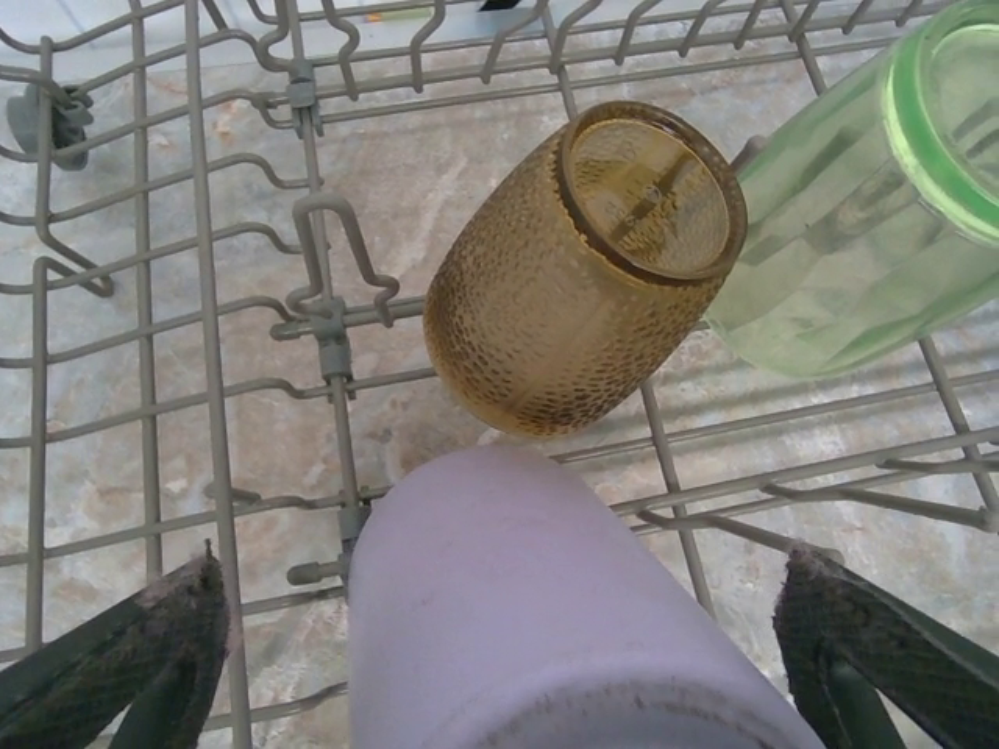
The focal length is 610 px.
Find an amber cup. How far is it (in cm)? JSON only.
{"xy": [586, 266], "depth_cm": 13.1}
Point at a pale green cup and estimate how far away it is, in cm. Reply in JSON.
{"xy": [851, 234], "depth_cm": 15.6}
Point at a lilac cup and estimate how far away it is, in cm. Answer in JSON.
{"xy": [531, 609], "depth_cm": 9.4}
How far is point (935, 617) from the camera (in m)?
0.231
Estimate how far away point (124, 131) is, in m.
0.238
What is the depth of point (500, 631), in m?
0.091
